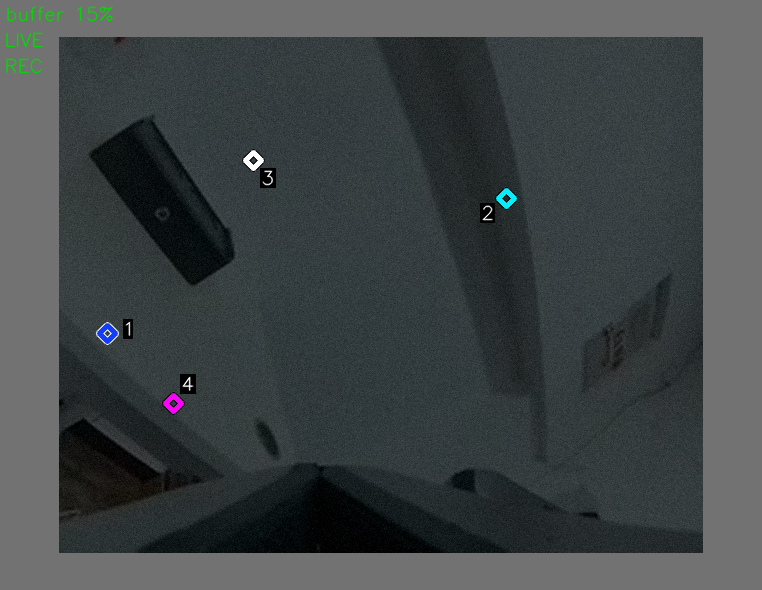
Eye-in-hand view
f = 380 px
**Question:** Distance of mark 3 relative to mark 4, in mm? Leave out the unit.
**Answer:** 608

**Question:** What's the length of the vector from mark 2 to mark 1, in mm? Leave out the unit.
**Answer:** 950

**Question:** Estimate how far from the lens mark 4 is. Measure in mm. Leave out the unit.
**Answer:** 305

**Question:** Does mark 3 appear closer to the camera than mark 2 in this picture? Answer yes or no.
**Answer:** Yes.

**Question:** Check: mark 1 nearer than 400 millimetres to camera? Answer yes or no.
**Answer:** Yes.

